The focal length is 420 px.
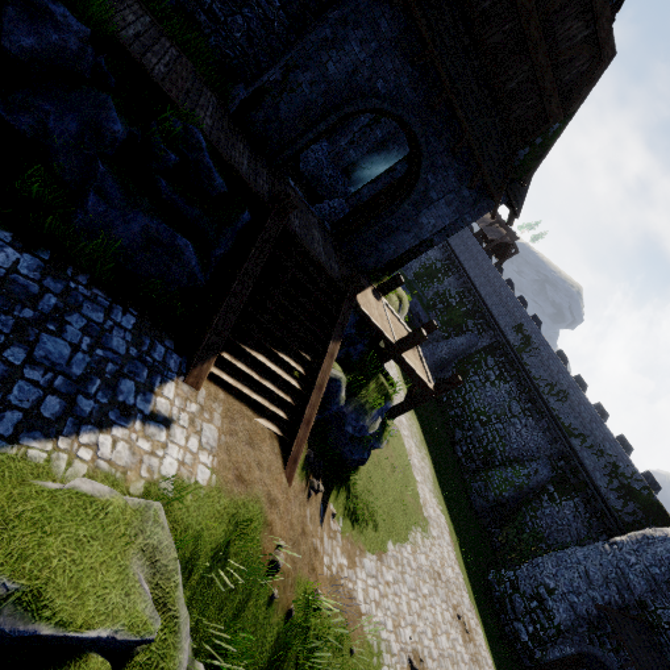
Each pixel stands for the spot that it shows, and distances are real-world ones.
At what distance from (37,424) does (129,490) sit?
1369 mm

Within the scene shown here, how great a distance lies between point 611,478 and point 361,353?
2251 cm

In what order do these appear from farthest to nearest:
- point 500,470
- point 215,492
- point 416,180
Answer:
1. point 500,470
2. point 416,180
3. point 215,492

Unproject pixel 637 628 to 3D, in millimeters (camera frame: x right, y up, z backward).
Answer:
(14326, -13861, -19001)

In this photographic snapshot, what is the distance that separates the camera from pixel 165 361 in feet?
24.3

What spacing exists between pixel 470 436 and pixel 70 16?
33.2 m

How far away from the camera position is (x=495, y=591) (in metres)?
22.7

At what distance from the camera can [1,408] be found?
4.87 m

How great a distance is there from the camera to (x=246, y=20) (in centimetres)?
1174

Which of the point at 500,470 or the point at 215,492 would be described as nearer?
the point at 215,492

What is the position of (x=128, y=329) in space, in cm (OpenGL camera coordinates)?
(-334, 8, -706)

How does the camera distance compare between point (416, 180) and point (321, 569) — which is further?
point (416, 180)

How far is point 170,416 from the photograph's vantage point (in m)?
6.88

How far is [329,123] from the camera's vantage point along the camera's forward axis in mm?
10905

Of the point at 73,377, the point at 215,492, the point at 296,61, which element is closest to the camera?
the point at 73,377

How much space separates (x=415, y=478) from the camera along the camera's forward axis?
68.6 ft

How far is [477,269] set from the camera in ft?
139

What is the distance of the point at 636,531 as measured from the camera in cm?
2129

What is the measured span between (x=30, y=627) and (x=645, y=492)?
3018cm

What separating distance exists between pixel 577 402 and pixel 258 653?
28.7 metres

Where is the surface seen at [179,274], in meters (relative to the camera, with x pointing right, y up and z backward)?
(-2.88, 1.13, -8.07)

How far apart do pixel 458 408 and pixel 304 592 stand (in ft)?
92.7

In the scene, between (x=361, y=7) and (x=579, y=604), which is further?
(x=579, y=604)
